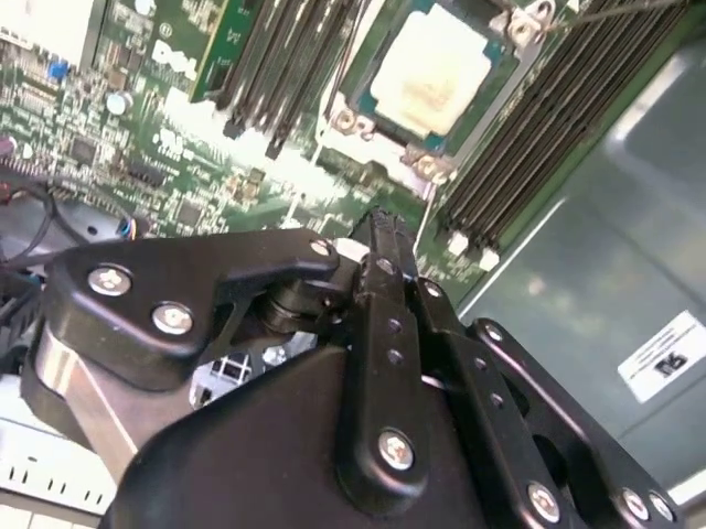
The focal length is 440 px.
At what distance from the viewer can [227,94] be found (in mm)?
197

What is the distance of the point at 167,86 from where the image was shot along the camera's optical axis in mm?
201

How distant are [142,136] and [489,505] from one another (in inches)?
8.50

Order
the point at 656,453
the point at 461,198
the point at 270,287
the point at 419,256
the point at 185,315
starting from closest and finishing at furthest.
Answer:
1. the point at 185,315
2. the point at 270,287
3. the point at 656,453
4. the point at 461,198
5. the point at 419,256

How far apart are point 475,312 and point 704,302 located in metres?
0.12

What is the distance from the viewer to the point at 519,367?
107 millimetres

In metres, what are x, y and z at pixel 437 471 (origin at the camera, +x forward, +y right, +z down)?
(0.070, 0.014, 0.034)

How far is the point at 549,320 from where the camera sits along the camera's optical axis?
0.646ft

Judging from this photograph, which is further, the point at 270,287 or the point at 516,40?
the point at 516,40

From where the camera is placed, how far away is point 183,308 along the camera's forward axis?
7.3cm

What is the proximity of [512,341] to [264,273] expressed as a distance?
7.0 centimetres

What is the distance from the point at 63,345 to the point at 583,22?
8.72 inches

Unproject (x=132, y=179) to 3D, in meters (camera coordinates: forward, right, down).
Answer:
(0.225, -0.113, -0.043)

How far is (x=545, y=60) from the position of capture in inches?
7.67

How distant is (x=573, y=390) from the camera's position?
0.555ft

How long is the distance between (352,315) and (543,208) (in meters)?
0.17

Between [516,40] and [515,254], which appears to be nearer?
[516,40]

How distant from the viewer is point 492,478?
0.07m

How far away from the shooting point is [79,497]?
23.2 centimetres

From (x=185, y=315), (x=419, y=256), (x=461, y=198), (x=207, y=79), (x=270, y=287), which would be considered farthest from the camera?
(x=419, y=256)

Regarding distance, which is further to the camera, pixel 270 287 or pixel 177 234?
pixel 177 234

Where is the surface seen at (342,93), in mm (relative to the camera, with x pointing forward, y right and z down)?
(201, -4, -78)

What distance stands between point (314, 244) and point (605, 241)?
138 mm
